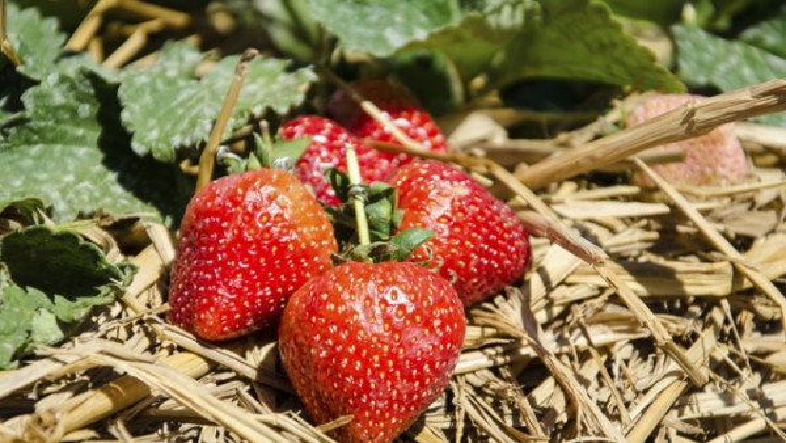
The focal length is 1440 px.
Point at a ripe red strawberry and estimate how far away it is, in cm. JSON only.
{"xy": [246, 253], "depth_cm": 31.4}
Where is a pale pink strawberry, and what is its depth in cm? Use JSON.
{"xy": [698, 151], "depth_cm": 37.8}
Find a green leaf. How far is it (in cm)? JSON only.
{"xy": [195, 101], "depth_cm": 36.2}
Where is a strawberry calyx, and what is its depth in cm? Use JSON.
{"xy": [370, 219], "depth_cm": 32.6}
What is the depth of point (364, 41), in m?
0.372
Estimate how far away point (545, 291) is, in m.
0.344
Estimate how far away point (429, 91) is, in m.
0.416
